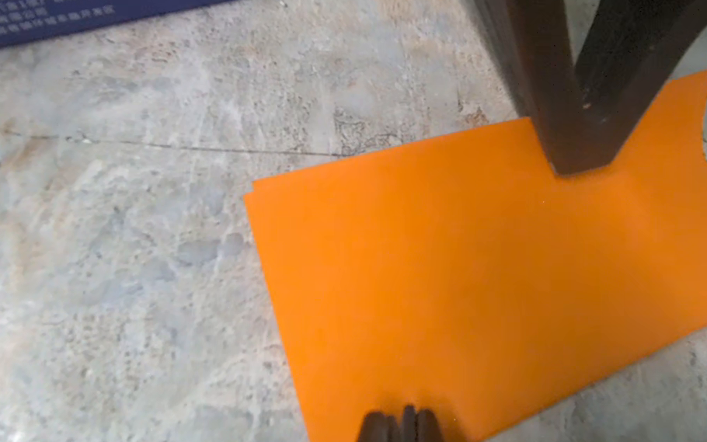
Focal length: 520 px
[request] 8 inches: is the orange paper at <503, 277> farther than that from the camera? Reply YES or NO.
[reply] NO
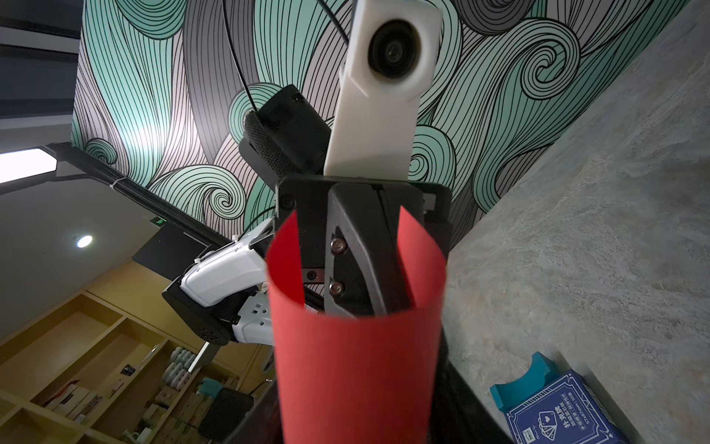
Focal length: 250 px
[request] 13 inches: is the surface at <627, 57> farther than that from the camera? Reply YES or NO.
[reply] YES
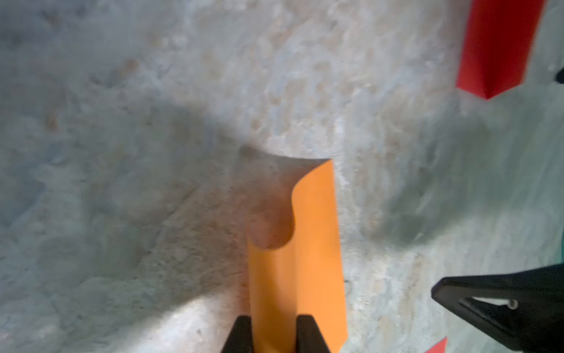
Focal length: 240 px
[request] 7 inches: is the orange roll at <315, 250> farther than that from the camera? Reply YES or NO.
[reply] NO
